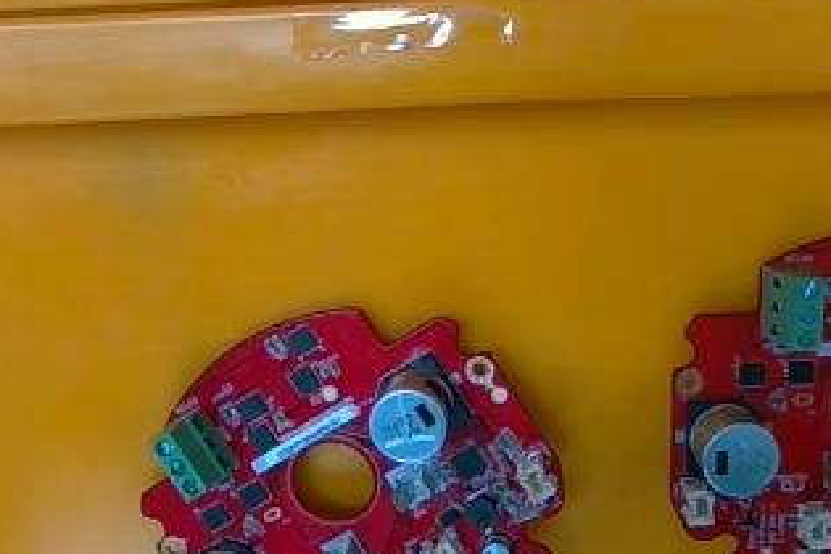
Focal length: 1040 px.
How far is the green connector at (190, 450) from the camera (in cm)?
22.8
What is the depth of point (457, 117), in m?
0.214
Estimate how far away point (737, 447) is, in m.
0.211
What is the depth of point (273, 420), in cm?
23.1
